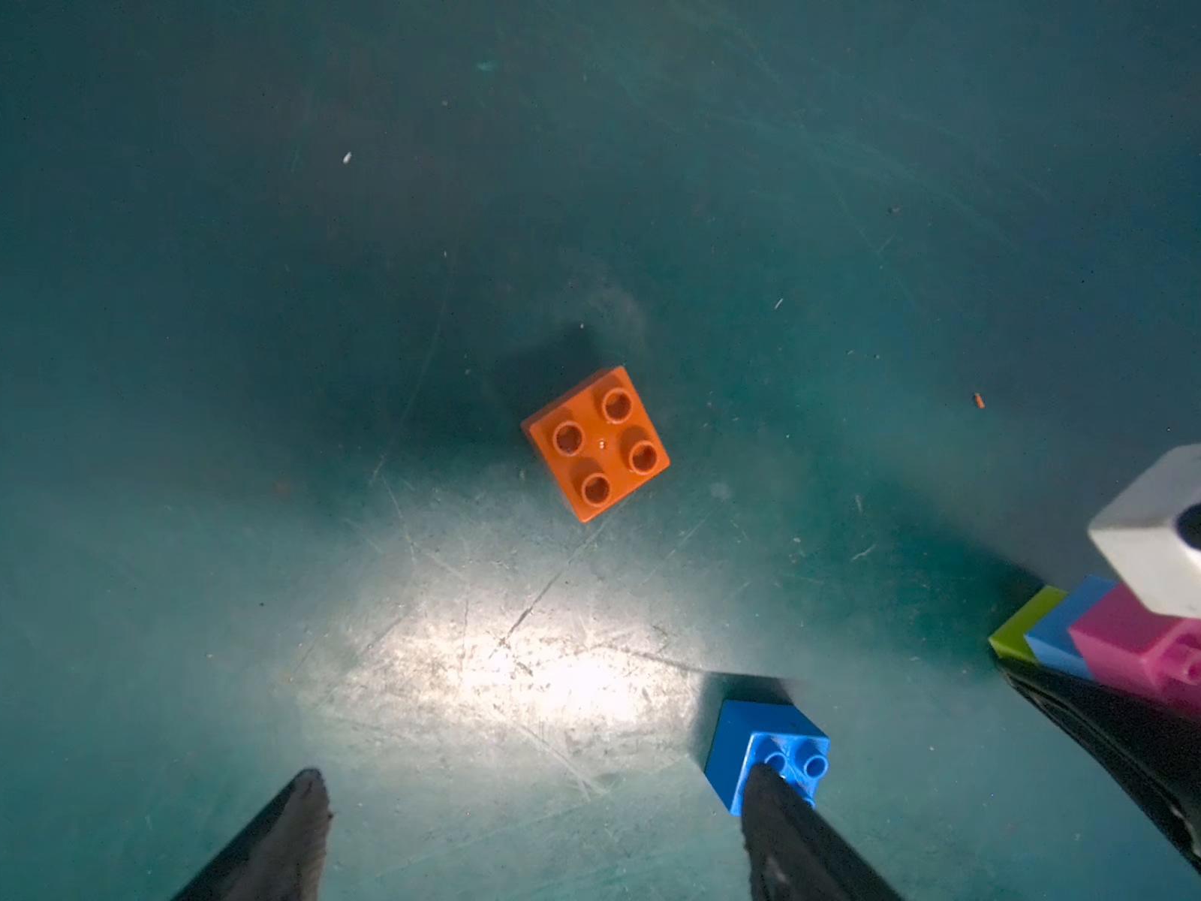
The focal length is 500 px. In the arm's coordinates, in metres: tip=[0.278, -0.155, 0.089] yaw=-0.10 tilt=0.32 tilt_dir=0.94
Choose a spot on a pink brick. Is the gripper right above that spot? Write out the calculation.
Pink brick: at (1125, 652)
Spot straight below the gripper: (497, 592)
Gap right in the image ≈ 0.184 m
Gap up in the image ≈ -0.011 m
Image right, in the arm's axes = (cos(yaw), sin(yaw)) = (cos(-0.10), sin(-0.10)) = (0.995, -0.100)
Image up, in the arm's axes = (-sin(yaw), cos(yaw)) = (0.100, 0.995)
Move = gap right · image right + gap up · image up = 0.184 · (0.995, -0.100) + (-0.011) · (0.100, 0.995) = (0.182, -0.029) m
New position = tip + move = (0.278, -0.155) + (0.182, -0.029) = (0.460, -0.184) m
Length of the move = √(0.182² + (-0.029)²) = 0.184 m
Lined up (within 0.02 m)? 0.184 ≥ 0.02, so no
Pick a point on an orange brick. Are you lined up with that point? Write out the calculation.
Orange brick: at (595, 439)
Spot straight below the gripper: (497, 592)
Gap right in the image ≈ 0.026 m
Gap up in the image ≈ 0.049 m
Image right, in the arm's axes = (cos(yaw), sin(yaw)) = (cos(-0.10), sin(-0.10)) = (0.995, -0.100)
Image up, in the arm's axes = (-sin(yaw), cos(yaw)) = (0.100, 0.995)
Move = gap right · image right + gap up · image up = 0.026 · (0.995, -0.100) + 0.049 · (0.100, 0.995) = (0.031, 0.046) m
New position = tip + move = (0.278, -0.155) + (0.031, 0.046) = (0.309, -0.109) m
Length of the move = √(0.031² + 0.046²) = 0.055 m
Lined up (within 0.02 m)? 0.055 ≥ 0.02, so no
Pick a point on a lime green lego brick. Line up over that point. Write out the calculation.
Lime green lego brick: at (1005, 640)
Spot straight below the gripper: (497, 592)
Gap right in the image ≈ 0.197 m
Gap up in the image ≈ -0.030 m
Image right, in the arm's axes = (cos(yaw), sin(yaw)) = (cos(-0.10), sin(-0.10)) = (0.995, -0.100)
Image up, in the arm's axes = (-sin(yaw), cos(yaw)) = (0.100, 0.995)
Move = gap right · image right + gap up · image up = 0.197 · (0.995, -0.100) + (-0.030) · (0.100, 0.995) = (0.193, -0.050) m
New position = tip + move = (0.278, -0.155) + (0.193, -0.050) = (0.471, -0.205) m
Length of the move = √(0.193² + (-0.050)²) = 0.199 m
Lined up already (within 0.02 m)? 0.199 ≥ 0.02, so no
